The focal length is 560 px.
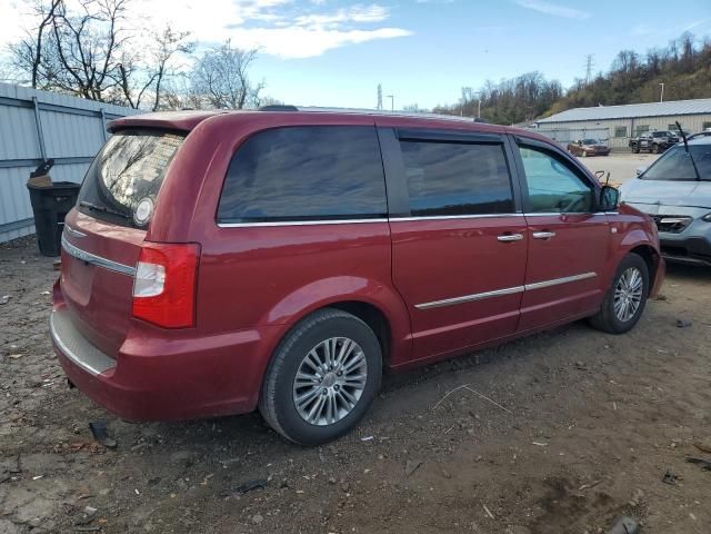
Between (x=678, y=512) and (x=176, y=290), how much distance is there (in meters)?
2.58

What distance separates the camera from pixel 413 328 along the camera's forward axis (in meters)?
3.45

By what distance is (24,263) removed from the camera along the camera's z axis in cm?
787

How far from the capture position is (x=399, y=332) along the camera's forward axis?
3371 millimetres

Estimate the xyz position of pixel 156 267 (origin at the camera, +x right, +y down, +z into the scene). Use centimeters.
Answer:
(-90, 0, 252)

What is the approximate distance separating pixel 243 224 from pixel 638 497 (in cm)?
236

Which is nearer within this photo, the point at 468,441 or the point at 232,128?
the point at 232,128

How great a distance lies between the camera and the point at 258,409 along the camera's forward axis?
3355 millimetres

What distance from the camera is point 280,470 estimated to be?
9.73 ft

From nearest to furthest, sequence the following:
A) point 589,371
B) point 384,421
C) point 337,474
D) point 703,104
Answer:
point 337,474 → point 384,421 → point 589,371 → point 703,104

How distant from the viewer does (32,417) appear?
3.46m

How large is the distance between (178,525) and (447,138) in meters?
2.67

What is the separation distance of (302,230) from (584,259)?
8.74ft

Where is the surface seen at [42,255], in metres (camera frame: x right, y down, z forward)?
(-4.68, -0.17, 8.38)

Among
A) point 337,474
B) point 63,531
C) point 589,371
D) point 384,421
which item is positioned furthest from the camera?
point 589,371

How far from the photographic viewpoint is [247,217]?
2.72 metres

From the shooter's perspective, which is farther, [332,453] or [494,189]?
[494,189]

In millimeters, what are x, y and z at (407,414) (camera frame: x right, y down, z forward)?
(329, 937, 3562)

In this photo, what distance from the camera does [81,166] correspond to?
12.0 m

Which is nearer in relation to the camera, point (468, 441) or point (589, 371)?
point (468, 441)

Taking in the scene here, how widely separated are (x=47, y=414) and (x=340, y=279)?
6.88ft

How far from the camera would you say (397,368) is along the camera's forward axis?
3518 millimetres

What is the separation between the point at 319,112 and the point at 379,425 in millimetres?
1888
